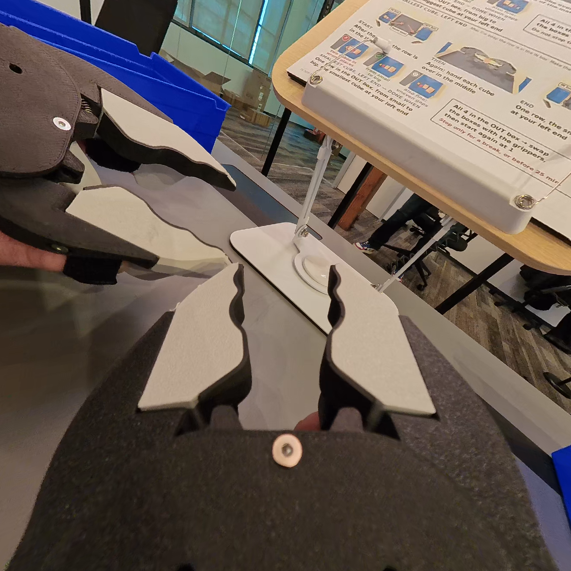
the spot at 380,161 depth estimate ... 0.207 metres.
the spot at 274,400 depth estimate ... 0.178 metres.
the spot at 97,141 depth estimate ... 0.141 metres.
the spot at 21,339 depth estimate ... 0.138 metres.
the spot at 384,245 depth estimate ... 2.628 metres.
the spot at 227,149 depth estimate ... 0.566 metres.
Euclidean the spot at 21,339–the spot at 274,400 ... 0.159 metres.
